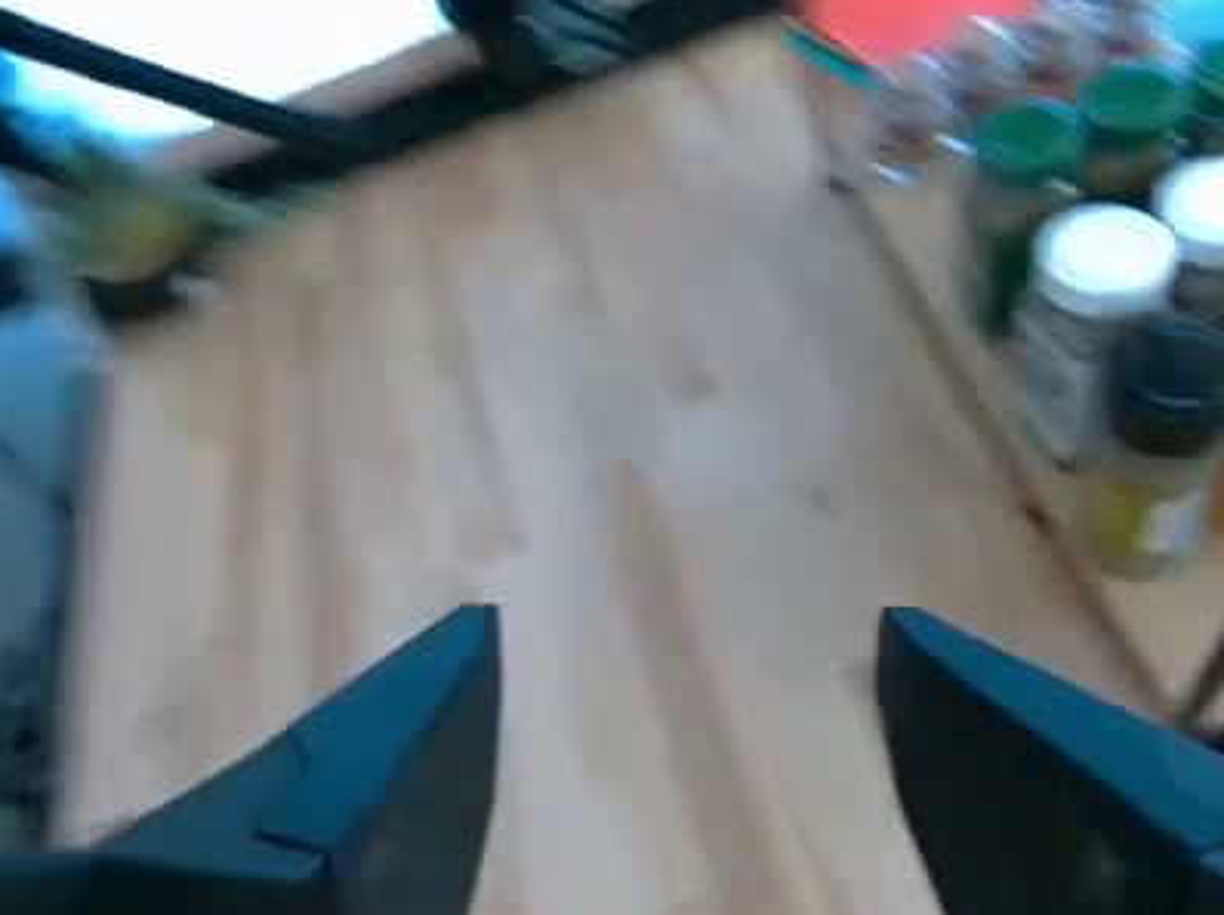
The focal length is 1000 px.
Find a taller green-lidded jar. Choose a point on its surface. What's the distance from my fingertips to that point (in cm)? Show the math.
Where the fingertips would meet: pixel (698, 645), depth ≈ 10.9 cm
Taller green-lidded jar: pixel (1031, 130), depth ≈ 41.1 cm
Ahead = object depth - fingertip depth = 41.1 - 10.9 = 30.2 cm
Right of the fingertips ≈ 16.7 cm
Down from the fingertips ≈ -16.1 cm
Total distance = √(ahead² + right² + down²) = √(30.2² + 16.7² + (-16.1)²) = 38.1 cm
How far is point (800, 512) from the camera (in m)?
0.512
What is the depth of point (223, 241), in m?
0.787
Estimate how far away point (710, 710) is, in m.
0.464
